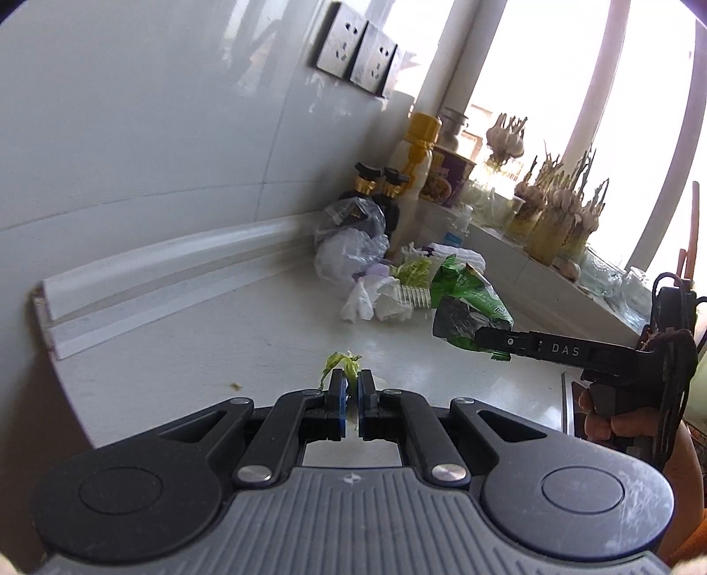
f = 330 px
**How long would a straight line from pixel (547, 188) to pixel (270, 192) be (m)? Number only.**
0.431

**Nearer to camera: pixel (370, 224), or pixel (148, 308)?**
pixel (148, 308)

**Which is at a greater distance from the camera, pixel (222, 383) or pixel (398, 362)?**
pixel (398, 362)

